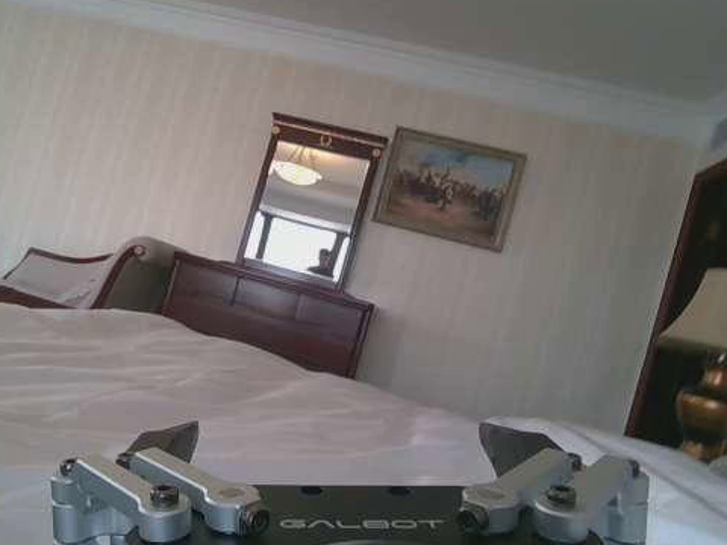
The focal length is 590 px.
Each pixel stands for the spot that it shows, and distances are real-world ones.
> The point at (x=144, y=277) to the point at (x=330, y=211), how far? No need to be exact.
4 feet
> Please tell me the depth of the point at (x=173, y=65) as seen from the camera. No need to be exact.
13 feet
> Quick sanity check: the point at (x=283, y=270) more than 20 feet out from the camera? Reply YES or NO.
NO
> Of the point at (x=162, y=120) and the point at (x=144, y=277), which lies nearer to the camera?
The point at (x=144, y=277)
